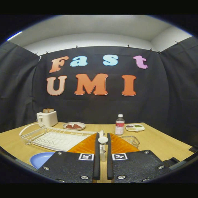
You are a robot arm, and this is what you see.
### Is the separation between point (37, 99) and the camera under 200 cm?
yes

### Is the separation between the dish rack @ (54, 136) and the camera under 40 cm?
no

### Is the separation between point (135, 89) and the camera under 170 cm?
yes

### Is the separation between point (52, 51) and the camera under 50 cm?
no

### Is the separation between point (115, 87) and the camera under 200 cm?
yes

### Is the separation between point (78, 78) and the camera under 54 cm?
no

